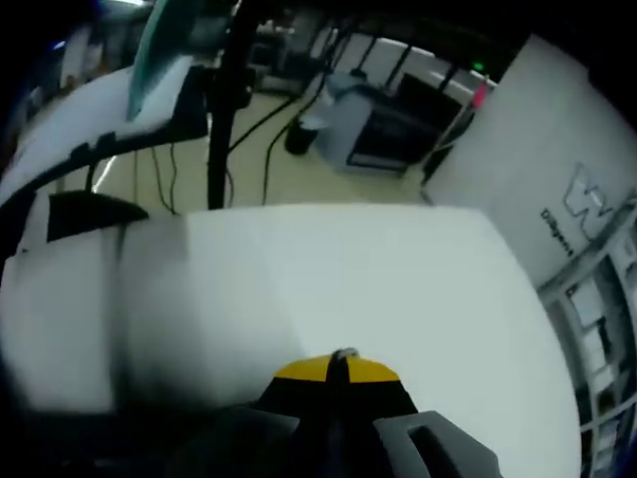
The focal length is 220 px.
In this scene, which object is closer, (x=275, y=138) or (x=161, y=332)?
(x=161, y=332)

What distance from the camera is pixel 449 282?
30.1cm

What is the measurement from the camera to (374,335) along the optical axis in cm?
20.5

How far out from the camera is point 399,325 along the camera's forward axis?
223mm

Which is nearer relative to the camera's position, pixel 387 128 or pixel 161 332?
pixel 161 332

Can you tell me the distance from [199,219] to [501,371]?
1.562 ft

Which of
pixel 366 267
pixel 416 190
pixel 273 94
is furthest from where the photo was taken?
pixel 273 94

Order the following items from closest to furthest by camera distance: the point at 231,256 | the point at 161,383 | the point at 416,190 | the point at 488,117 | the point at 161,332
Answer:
the point at 161,383, the point at 161,332, the point at 231,256, the point at 488,117, the point at 416,190

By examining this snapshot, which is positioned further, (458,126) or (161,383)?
(458,126)

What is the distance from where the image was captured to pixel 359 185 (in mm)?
1971

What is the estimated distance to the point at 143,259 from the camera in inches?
6.72

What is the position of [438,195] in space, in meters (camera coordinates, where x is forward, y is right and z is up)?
(2.206, 1.321, 0.507)

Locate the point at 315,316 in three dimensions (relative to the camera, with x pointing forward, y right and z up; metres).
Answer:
(0.201, -0.003, -0.072)

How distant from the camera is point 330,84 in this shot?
5.461 ft

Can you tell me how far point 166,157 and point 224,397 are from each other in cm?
202.6

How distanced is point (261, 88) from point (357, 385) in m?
3.97

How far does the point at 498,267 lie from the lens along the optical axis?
418 millimetres

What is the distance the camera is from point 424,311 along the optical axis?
247 mm

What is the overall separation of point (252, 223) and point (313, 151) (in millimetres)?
2022

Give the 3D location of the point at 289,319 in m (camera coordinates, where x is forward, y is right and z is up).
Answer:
(0.189, -0.026, -0.072)

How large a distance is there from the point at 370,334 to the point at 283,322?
0.291ft

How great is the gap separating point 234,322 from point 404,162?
7.590 ft

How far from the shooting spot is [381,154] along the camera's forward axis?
191.7cm
